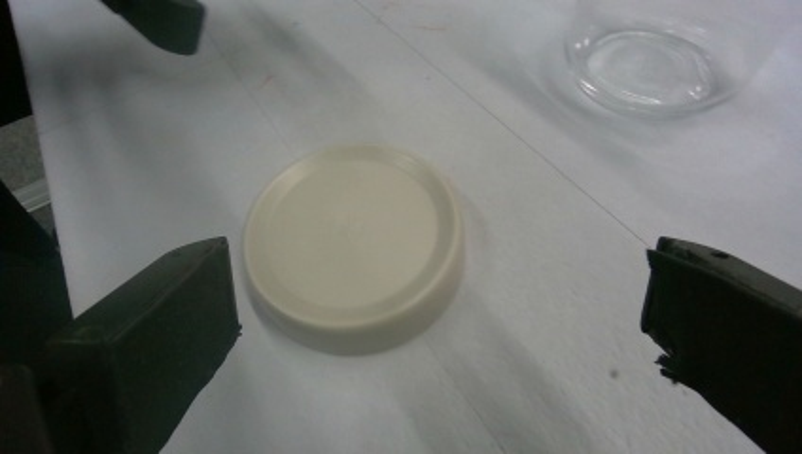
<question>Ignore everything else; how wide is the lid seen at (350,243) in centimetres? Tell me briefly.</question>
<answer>My estimate is 7.8 cm.</answer>
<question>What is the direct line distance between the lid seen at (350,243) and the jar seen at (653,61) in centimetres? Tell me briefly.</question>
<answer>roughly 19.2 cm</answer>
